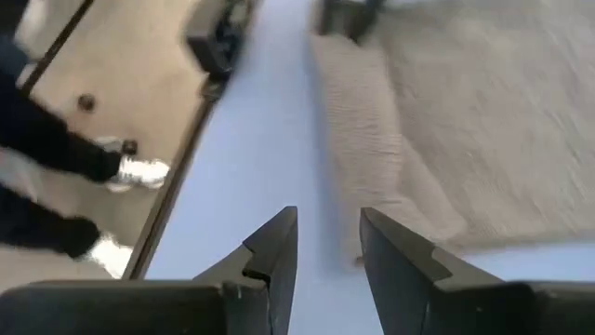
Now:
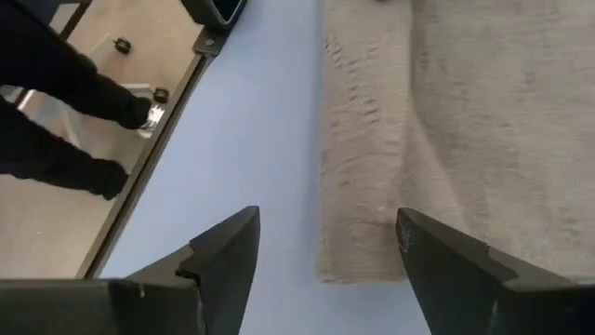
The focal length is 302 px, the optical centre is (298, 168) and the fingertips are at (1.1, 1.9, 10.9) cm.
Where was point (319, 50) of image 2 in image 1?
[314, 88]
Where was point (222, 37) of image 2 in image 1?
[222, 83]
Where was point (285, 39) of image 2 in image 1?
[280, 81]
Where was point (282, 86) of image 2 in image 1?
[283, 119]
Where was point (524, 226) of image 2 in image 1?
[497, 204]
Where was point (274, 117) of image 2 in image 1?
[280, 146]
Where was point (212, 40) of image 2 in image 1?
[216, 85]
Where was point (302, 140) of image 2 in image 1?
[307, 162]
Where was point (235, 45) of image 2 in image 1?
[236, 89]
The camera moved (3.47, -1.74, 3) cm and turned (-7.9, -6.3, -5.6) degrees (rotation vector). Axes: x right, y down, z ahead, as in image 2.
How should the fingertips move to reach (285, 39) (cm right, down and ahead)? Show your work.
In image 1: (280, 81)
Lens distortion: small
Corrected for the turn = (280, 81) rotated by (7.9, 6.3, 5.6) degrees = (324, 34)
Parallax in x = 324 − 285 = 39 px
Pixels from centre = 324 − 298 = 26 px
Depth = (focal length × move right − pixels from centre × move ahead) ÷ parallax = (302 × 3.47 − 26 × 3) ÷ 39 = (1047.94 − 78) ÷ 39 = 969.94 ÷ 39 = 24.9 cm
Right of the camera = (x − centre x) × depth ÷ focal length = (285 − 298) × 24.9 ÷ 302 = -1.1 cm
Down from the camera = (y − centre y) × depth ÷ focal length = (39 − 168) × 24.9 ÷ 302 = -10.6 cm
Offset = (right, down, depth) − fingertips = (-1.1, -10.6, 24.9) − (1.1, 1.9, 10.9) = (-2.2, -12.5, 14.0) cm
Between the fingers? no
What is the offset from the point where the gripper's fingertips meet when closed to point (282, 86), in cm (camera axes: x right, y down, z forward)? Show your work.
In image 1: (283, 119)
Lens distortion: small
Corrected for the turn = (283, 119) rotated by (7.9, 6.3, 5.6) degrees = (323, 75)
Parallax in x = 323 − 282 = 41 px
Pixels from centre = 323 − 298 = 25 px
Depth = (focal length × move right − pixels from centre × move ahead) ÷ parallax = (302 × 3.47 − 25 × 3) ÷ 41 = (1047.94 − 75) ÷ 41 = 972.94 ÷ 41 = 23.7 cm
Right of the camera = (x − centre x) × depth ÷ focal length = (282 − 298) × 23.7 ÷ 302 = -1.3 cm
Down from the camera = (y − centre y) × depth ÷ focal length = (86 − 168) × 23.7 ÷ 302 = -6.4 cm
Offset = (right, down, depth) − fingertips = (-1.3, -6.4, 23.7) − (1.1, 1.9, 10.9) = (-2.4, -8.3, 12.8) cm
Between the fingers? no
